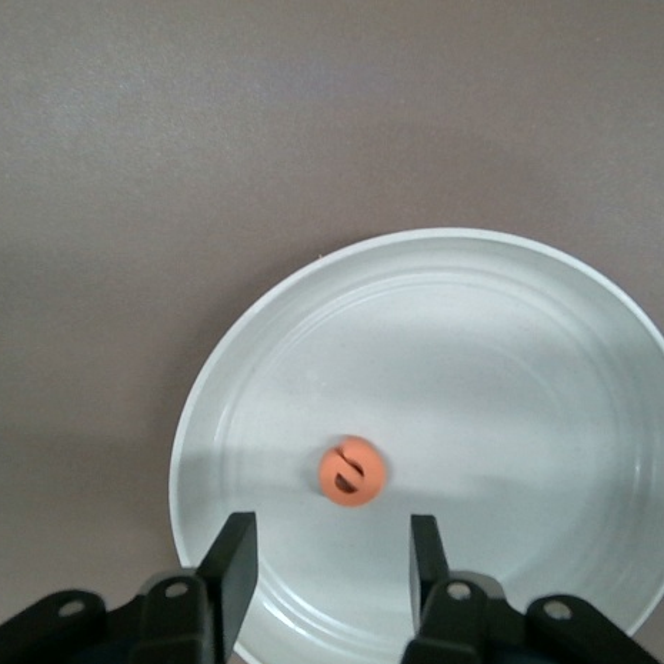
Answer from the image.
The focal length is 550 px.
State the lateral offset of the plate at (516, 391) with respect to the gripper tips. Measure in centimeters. 6.8 cm to the right or so.
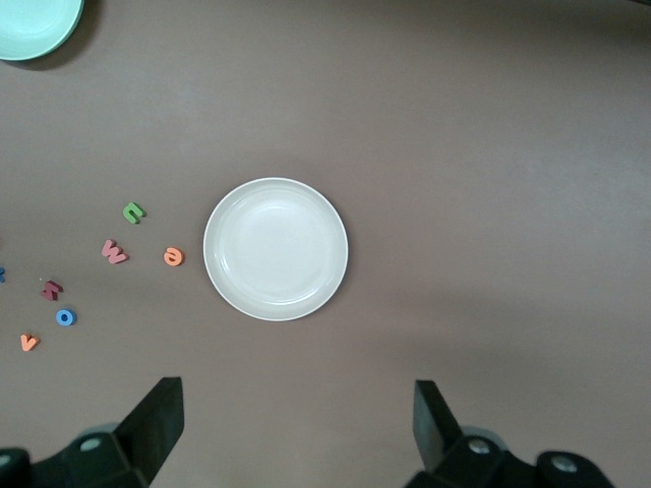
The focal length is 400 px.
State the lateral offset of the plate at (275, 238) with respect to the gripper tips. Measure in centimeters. 6.0 cm to the left or so.
